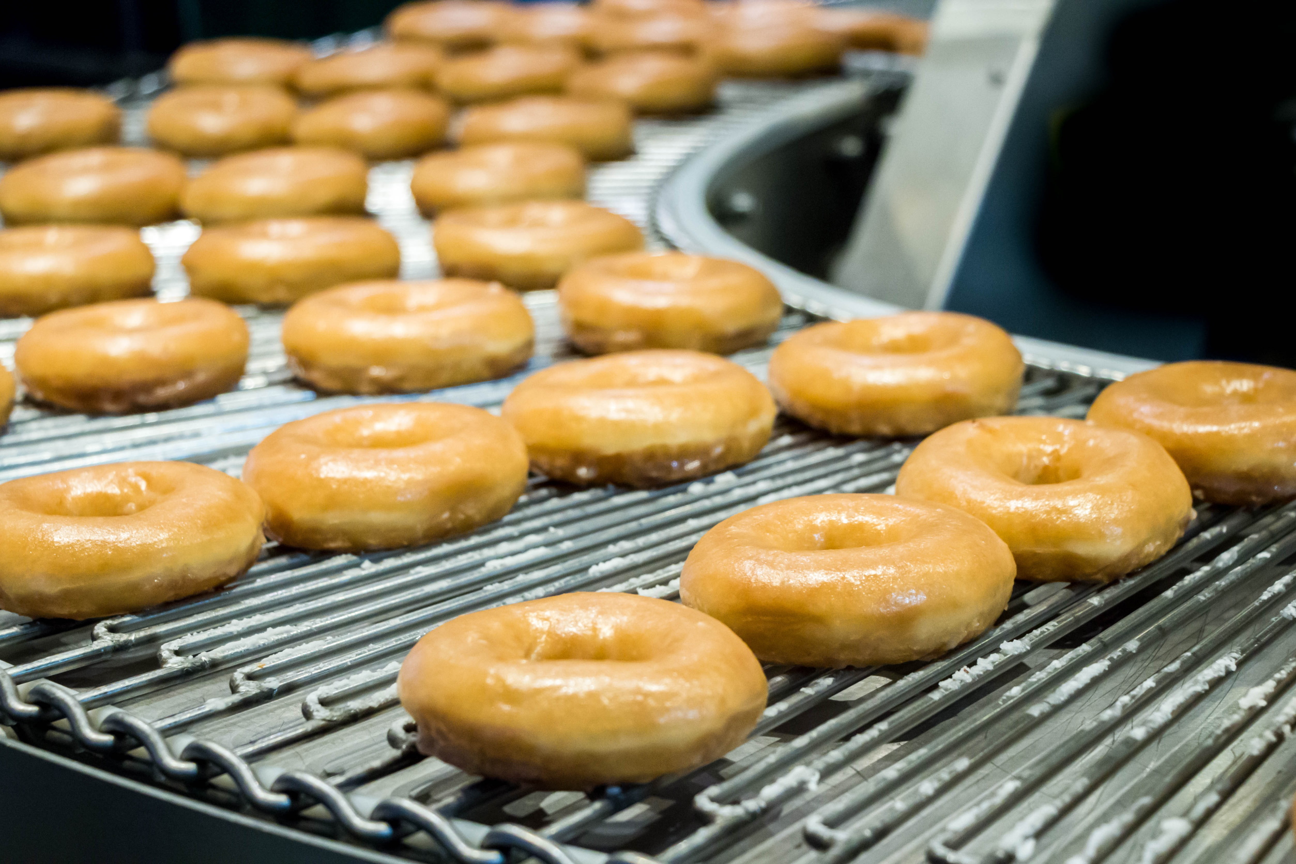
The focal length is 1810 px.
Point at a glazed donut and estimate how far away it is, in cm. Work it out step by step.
Location: (581, 691)
Edge pixels: (399, 693), (767, 688)
Size in pixels = √((767 - 399)² + (693 - 688)²) = 368 px
Physical size ≈ 9.0 cm
Depth = focal length × physical size / size in pixels = 1810 × 9.0 / 368 = 44.3 cm
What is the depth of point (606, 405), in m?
0.599
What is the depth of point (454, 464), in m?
0.561
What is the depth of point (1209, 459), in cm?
56.7
